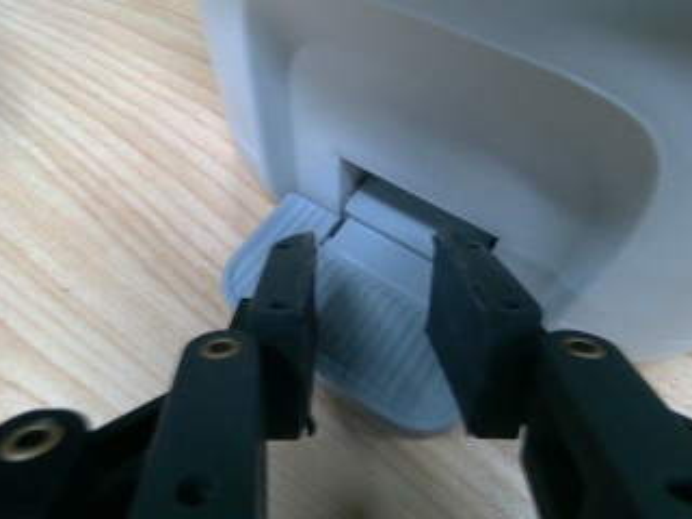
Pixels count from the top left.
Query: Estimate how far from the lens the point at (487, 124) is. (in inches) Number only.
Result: 3.0
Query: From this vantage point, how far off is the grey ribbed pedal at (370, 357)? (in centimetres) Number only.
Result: 11.1
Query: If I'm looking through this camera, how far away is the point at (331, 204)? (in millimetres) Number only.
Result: 131
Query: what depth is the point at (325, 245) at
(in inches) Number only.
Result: 5.0
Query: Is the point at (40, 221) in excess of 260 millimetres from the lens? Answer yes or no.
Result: no
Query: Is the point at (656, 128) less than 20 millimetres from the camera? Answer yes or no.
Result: no
